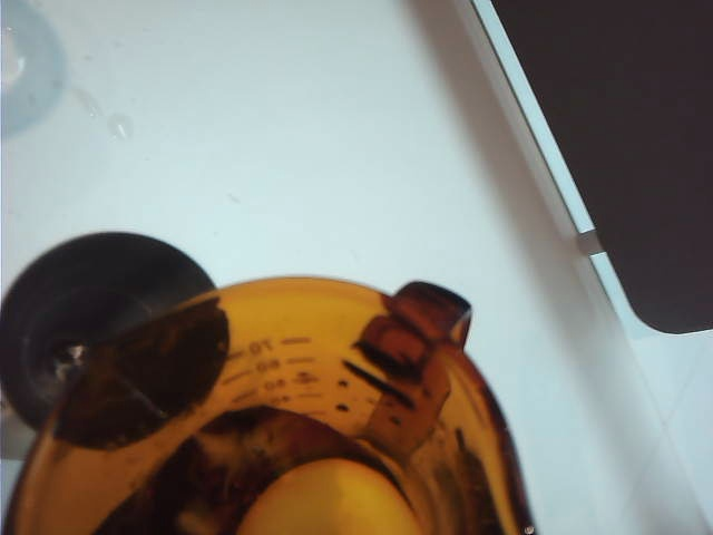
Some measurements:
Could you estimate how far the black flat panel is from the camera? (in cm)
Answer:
41.1 centimeters.
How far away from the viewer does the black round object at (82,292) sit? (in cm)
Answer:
9.8 centimeters.
